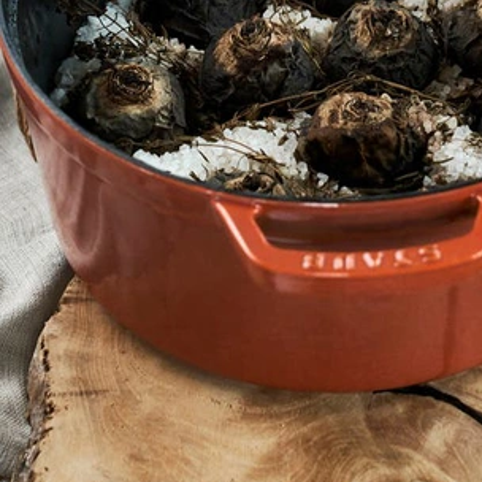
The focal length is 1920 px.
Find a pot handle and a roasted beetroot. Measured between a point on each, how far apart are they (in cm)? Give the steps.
Pot handle: at (376, 260), depth ~ 72.4 cm
Roasted beetroot: at (382, 45), depth ~ 85.7 cm
Gap across the image ~ 7.9 cm
Depth gap = 85.7 - 72.4 = 13.3 cm
Distance = sqrt(gap across the image**2 + depth gap**2) = sqrt(7.9**2 + 13.3**2) = 15.5 cm
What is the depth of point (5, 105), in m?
1.01
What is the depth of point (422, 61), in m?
0.87
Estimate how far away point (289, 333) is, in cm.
77.9
